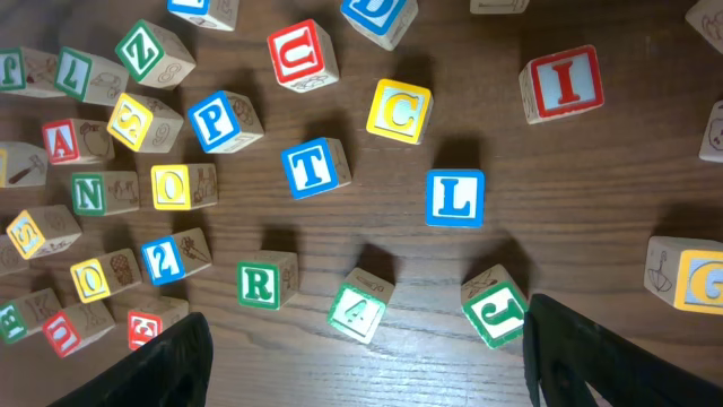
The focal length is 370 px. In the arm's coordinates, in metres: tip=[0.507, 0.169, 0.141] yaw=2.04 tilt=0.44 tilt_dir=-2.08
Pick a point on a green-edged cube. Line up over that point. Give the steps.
Green-edged cube: at (267, 275)
Spot straight below the gripper: (416, 242)
Error right in the image ~ -0.090 m
Error up in the image ~ -0.021 m
Image right, in the arm's axes = (cos(yaw), sin(yaw)) = (cos(2.04), sin(2.04)) = (-0.452, 0.892)
Image up, in the arm's axes = (-sin(yaw), cos(yaw)) = (-0.892, -0.452)
Move = error right * image right + error up * image up = -0.090 * (-0.452, 0.892) + (-0.021) * (-0.892, -0.452) = (0.059, -0.071) m
New position = tip + move = (0.507, 0.169) + (0.059, -0.071) = (0.566, 0.098) m
Distance to move = sqrt(0.059**2 + (-0.071)**2) = 0.092 m
Lined up to begin with (within 0.02 m)? 0.092 >= 0.02, so no
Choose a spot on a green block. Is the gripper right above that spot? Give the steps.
Green block: at (495, 310)
Spot straight below the gripper: (416, 242)
Error right in the image ~ 0.046 m
Error up in the image ~ -0.030 m
Image right, in the arm's axes = (cos(yaw), sin(yaw)) = (cos(2.04), sin(2.04)) = (-0.452, 0.892)
Image up, in the arm's axes = (-sin(yaw), cos(yaw)) = (-0.892, -0.452)
Move = error right * image right + error up * image up = 0.046 * (-0.452, 0.892) + (-0.030) * (-0.892, -0.452) = (0.006, 0.055) m
New position = tip + move = (0.507, 0.169) + (0.006, 0.055) = (0.513, 0.224) m
Distance to move = sqrt(0.006**2 + 0.055**2) = 0.055 m
Lined up (within 0.02 m)? 0.055 >= 0.02, so no
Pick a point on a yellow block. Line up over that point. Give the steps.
Yellow block: at (402, 100)
Spot straight below the gripper: (416, 242)
Error right in the image ~ -0.005 m
Error up in the image ~ 0.082 m
Image right, in the arm's axes = (cos(yaw), sin(yaw)) = (cos(2.04), sin(2.04)) = (-0.452, 0.892)
Image up, in the arm's axes = (-sin(yaw), cos(yaw)) = (-0.892, -0.452)
Move = error right * image right + error up * image up = -0.005 * (-0.452, 0.892) + 0.082 * (-0.892, -0.452) = (-0.071, -0.042) m
New position = tip + move = (0.507, 0.169) + (-0.071, -0.042) = (0.436, 0.127) m
Distance to move = sqrt((-0.071)**2 + (-0.042)**2) = 0.082 m
Lined up to begin with (within 0.02 m)? 0.082 >= 0.02, so no
